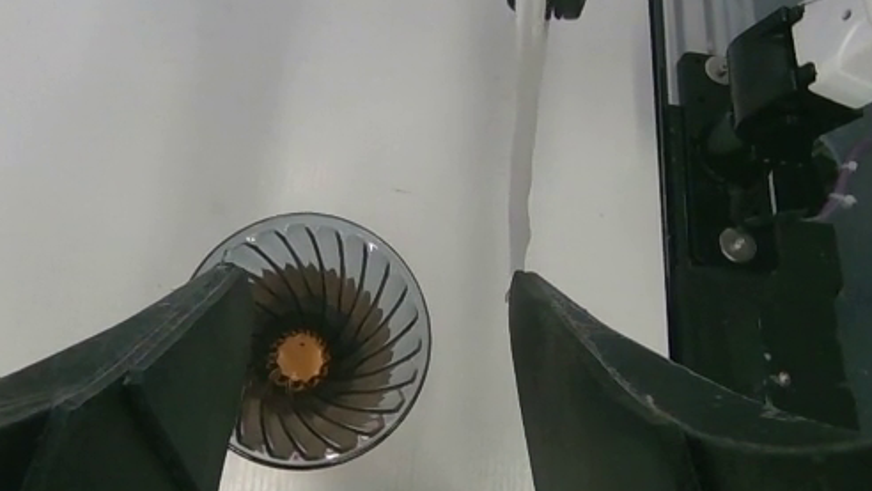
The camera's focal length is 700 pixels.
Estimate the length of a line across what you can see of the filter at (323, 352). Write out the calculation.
Real span ≈ 10.9 cm
Edge pixels: (298, 214), (344, 460)
Span in the image = √((344 - 298)² + (460 - 214)²) = 250 px
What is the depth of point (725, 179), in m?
0.560
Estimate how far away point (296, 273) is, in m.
0.342
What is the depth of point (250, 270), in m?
0.328
